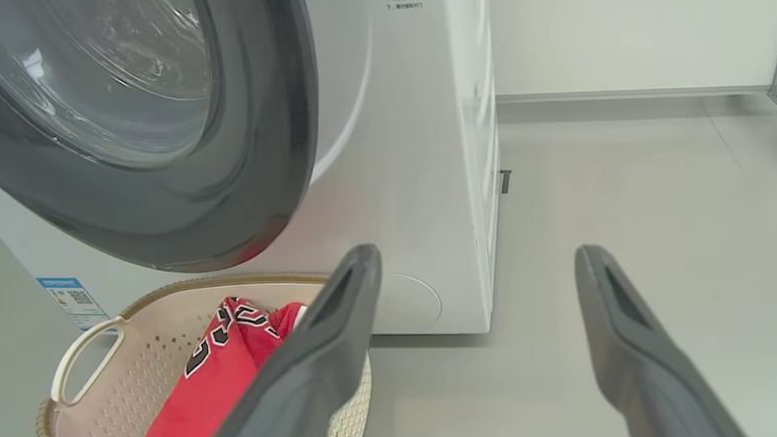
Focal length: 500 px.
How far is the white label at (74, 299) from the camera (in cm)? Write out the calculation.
Actual span ≈ 8.1 cm
Edge pixels: (55, 278), (95, 323)
Apparent span = √((95 - 55)² + (323 - 278)²) = 60 px
Distance = focal length × actual span / apparent span = 500 × 8.1 / 60 = 67.5 cm
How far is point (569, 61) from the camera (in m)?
1.011
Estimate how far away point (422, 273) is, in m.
0.574
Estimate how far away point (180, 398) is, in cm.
53.2
